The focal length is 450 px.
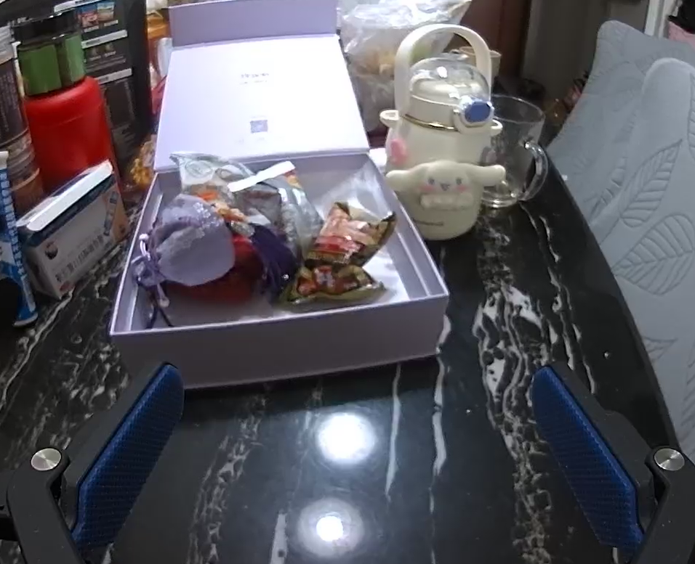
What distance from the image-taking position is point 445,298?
28.7cm

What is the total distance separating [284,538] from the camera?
0.219 metres

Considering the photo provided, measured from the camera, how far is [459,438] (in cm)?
27.0

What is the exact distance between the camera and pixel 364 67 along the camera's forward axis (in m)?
0.541

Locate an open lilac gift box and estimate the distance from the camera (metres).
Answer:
[280,341], 0.280 metres

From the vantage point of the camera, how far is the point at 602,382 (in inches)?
11.64

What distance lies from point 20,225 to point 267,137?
0.259 meters

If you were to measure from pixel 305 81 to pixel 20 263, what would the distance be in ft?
1.189

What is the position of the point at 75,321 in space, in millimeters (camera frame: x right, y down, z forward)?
(-232, 40, 333)

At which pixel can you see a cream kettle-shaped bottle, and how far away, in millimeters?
(443, 144), 350 millimeters

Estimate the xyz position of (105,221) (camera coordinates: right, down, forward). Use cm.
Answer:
(-23.7, -5.4, 38.9)

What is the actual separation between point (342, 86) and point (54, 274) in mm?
369

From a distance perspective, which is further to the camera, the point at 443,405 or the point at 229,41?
the point at 229,41

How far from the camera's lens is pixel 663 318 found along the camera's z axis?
0.401 m

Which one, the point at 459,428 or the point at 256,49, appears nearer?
the point at 459,428

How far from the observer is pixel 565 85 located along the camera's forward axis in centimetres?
273.0

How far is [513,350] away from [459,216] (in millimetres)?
135

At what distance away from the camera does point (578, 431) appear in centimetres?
8.9

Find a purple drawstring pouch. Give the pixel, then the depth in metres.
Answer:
(193, 250), 0.292 metres

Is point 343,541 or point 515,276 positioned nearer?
point 343,541

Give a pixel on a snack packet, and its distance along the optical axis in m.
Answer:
[337,264], 0.322 m
